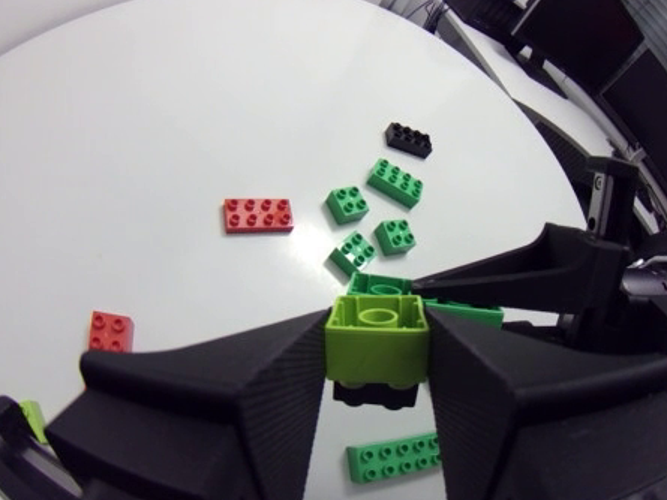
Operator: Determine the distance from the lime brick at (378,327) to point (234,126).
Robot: roughly 32.3 cm
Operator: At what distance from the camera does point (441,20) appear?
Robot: Looks like 108.6 cm.
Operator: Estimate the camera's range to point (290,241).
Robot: Its depth is about 31.6 cm.
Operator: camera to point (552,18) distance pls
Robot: That's 79.8 cm.
